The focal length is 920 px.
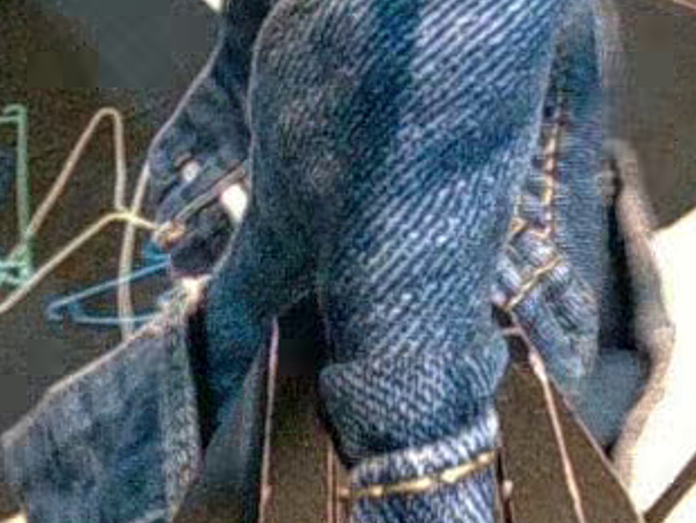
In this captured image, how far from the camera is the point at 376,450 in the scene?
77 millimetres

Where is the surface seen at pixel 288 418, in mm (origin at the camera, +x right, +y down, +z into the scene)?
(-5, 13, 79)

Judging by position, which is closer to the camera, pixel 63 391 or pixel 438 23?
pixel 438 23

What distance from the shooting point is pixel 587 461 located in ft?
0.26

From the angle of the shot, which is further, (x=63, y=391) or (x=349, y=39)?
(x=63, y=391)

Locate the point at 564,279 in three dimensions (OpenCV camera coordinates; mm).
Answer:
(31, 2, 134)

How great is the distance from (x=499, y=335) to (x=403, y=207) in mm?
16

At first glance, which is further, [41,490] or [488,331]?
[41,490]

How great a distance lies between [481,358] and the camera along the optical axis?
0.08 metres

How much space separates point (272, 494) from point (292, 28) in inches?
1.56

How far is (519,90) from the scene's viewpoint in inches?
3.03

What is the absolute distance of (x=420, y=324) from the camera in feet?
0.26

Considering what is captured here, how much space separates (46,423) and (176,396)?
38 millimetres

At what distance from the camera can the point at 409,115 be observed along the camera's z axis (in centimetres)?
7.5

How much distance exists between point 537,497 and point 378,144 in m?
0.03

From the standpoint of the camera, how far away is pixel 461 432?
78 mm

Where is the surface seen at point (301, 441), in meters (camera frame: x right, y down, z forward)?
(-0.004, 0.015, 0.078)

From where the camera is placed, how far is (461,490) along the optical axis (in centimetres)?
7.5

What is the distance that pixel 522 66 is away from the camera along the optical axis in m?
0.08
